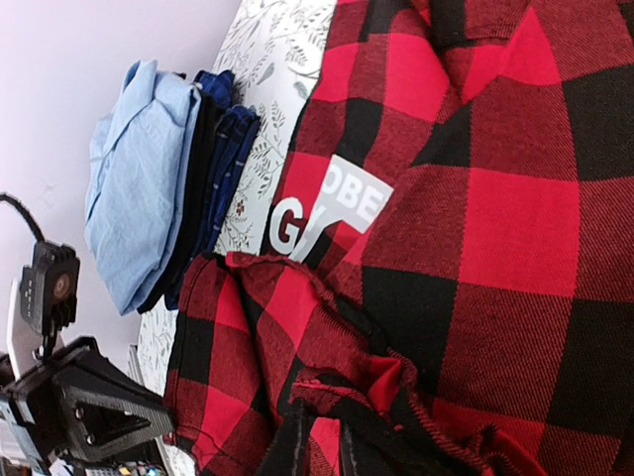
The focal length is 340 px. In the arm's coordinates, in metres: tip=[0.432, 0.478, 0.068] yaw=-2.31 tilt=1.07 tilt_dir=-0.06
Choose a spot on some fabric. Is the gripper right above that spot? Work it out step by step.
Fabric: at (142, 143)
Spot straight below the gripper: (323, 409)
Offset right in the image ~ -0.188 m
Offset up in the image ~ 0.182 m
Image right, in the arm's axes = (cos(yaw), sin(yaw)) = (cos(-2.31), sin(-2.31)) = (-0.674, -0.739)
Image up, in the arm's axes = (-sin(yaw), cos(yaw)) = (0.739, -0.674)
Move = offset right * image right + offset up * image up = -0.188 * (-0.674, -0.739) + 0.182 * (0.739, -0.674) = (0.261, 0.016) m
New position = tip + move = (0.432, 0.478) + (0.261, 0.016) = (0.693, 0.494) m
Distance to move = sqrt(0.261**2 + 0.016**2) = 0.261 m
Lined up (within 0.02 m)? 0.261 >= 0.02, so no
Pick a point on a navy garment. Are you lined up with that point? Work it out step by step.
Navy garment: at (239, 126)
Spot straight below the gripper: (323, 409)
Offset right in the image ~ -0.140 m
Offset up in the image ~ 0.197 m
Image right, in the arm's axes = (cos(yaw), sin(yaw)) = (cos(-2.31), sin(-2.31)) = (-0.674, -0.739)
Image up, in the arm's axes = (-sin(yaw), cos(yaw)) = (0.739, -0.674)
Move = offset right * image right + offset up * image up = -0.140 * (-0.674, -0.739) + 0.197 * (0.739, -0.674) = (0.240, -0.029) m
New position = tip + move = (0.432, 0.478) + (0.240, -0.029) = (0.672, 0.449) m
Distance to move = sqrt(0.240**2 + (-0.029)**2) = 0.242 m
Lined up (within 0.02 m)? 0.242 >= 0.02, so no
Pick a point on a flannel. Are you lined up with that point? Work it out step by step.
Flannel: at (485, 108)
Spot straight below the gripper: (323, 409)
Offset right in the image ~ 0.055 m
Offset up in the image ~ 0.094 m
Image right, in the arm's axes = (cos(yaw), sin(yaw)) = (cos(-2.31), sin(-2.31)) = (-0.674, -0.739)
Image up, in the arm's axes = (-sin(yaw), cos(yaw)) = (0.739, -0.674)
Move = offset right * image right + offset up * image up = 0.055 * (-0.674, -0.739) + 0.094 * (0.739, -0.674) = (0.032, -0.104) m
New position = tip + move = (0.432, 0.478) + (0.032, -0.104) = (0.464, 0.374) m
Distance to move = sqrt(0.032**2 + (-0.104)**2) = 0.109 m
Lined up (within 0.02 m)? 0.109 >= 0.02, so no
